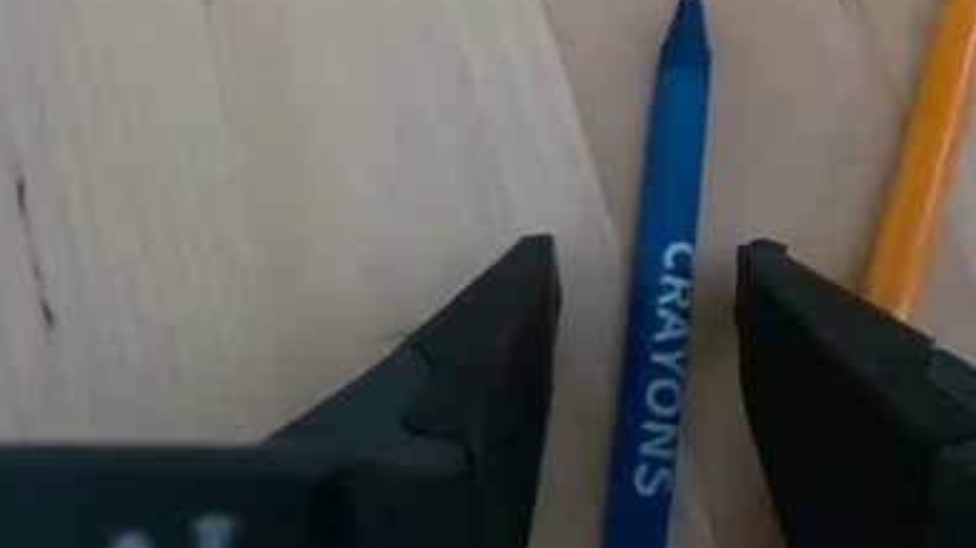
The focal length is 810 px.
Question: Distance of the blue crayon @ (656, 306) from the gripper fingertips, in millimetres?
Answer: That's about 3 mm.

